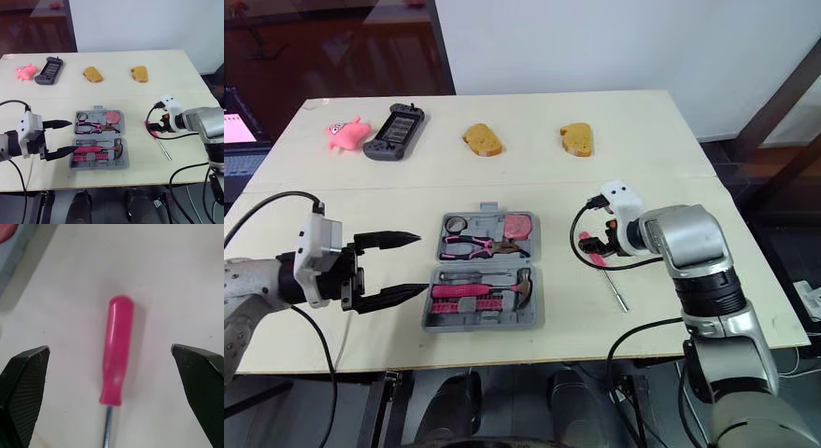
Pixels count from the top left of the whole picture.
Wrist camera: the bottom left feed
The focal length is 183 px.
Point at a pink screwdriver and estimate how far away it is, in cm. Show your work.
Pixel: (117, 350)
Opposite edges: (102, 370), (125, 373)
Span in the image = sqrt((125 - 102)**2 + (373 - 370)**2) = 23 px
True span ~ 1.9 cm
Distance from the camera = focal length * true span / span in the image = 183 * 1.9 / 23 = 15.1 cm
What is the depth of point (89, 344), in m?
0.154
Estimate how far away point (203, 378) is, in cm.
7.4
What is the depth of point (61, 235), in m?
0.159
